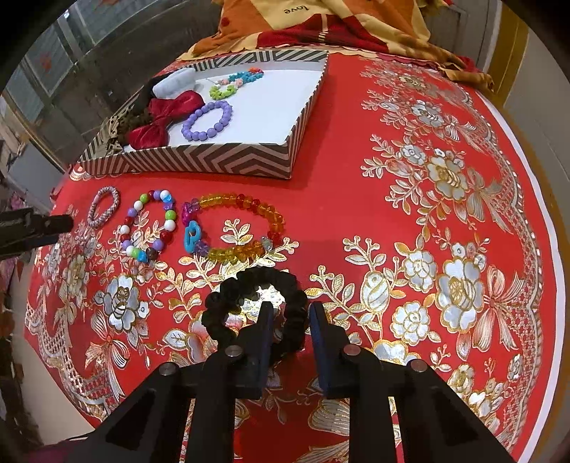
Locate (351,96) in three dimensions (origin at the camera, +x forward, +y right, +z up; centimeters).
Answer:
(20.8, 7.8, 18.8)

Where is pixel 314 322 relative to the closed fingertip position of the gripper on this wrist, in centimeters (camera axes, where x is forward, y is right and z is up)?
(-2.7, 1.2, 0.3)

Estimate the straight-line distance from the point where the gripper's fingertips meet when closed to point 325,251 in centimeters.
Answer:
4.6

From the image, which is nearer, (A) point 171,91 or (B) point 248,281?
(B) point 248,281

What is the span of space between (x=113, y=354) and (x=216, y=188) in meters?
0.170

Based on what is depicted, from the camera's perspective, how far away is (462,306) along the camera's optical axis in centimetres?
11.5

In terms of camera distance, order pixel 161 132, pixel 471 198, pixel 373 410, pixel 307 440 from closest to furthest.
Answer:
pixel 373 410 < pixel 307 440 < pixel 471 198 < pixel 161 132

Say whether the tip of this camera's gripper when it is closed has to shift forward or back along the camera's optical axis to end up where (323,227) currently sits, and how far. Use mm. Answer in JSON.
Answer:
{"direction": "forward", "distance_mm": 19}

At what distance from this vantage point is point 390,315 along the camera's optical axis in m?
0.122

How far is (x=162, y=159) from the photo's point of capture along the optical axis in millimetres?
163

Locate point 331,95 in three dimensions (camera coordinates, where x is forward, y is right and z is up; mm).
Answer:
(210, 52, 187)

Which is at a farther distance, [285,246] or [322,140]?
[322,140]

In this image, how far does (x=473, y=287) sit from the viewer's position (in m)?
0.118

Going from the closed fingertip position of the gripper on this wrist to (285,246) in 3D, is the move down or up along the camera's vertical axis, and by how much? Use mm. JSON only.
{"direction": "up", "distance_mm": 40}

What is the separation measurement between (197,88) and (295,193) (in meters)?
0.280

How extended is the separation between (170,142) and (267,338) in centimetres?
23.8

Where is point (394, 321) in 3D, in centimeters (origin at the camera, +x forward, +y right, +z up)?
(12.0, 6.6, -4.2)

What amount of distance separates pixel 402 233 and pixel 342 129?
0.383 feet

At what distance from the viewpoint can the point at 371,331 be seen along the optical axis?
12.0 cm

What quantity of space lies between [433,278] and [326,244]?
79 millimetres

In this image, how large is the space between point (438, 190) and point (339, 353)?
0.160 meters

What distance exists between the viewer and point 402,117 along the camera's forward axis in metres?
0.187

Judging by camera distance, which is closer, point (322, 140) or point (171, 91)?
point (322, 140)

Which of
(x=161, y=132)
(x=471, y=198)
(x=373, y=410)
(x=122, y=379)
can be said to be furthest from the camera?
(x=161, y=132)

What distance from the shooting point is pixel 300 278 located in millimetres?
137

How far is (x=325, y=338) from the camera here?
0.281ft

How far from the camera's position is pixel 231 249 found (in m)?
0.142
